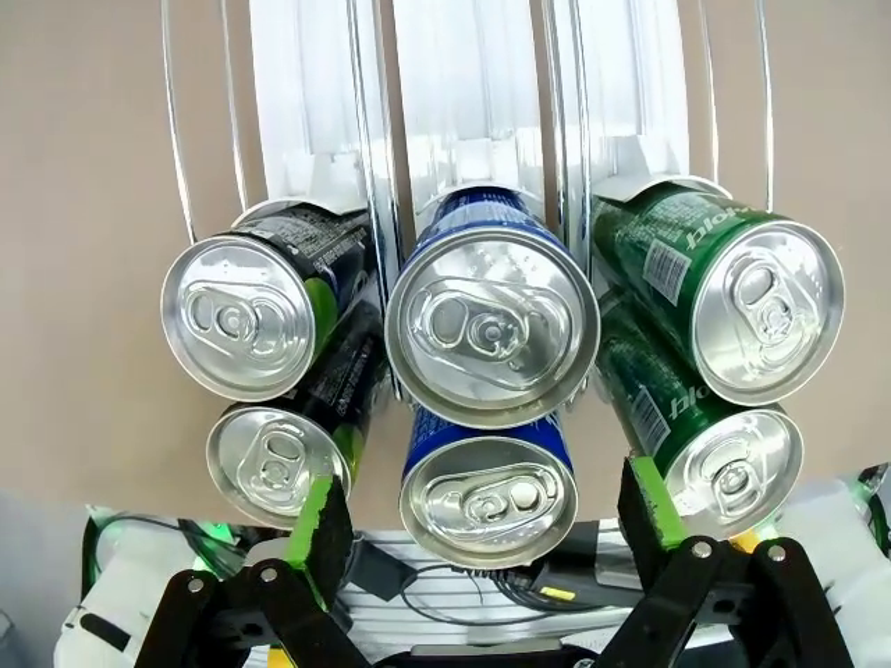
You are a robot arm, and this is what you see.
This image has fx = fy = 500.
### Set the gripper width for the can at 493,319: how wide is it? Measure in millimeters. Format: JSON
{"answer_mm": 51}

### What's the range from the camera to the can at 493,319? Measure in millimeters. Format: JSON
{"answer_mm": 119}

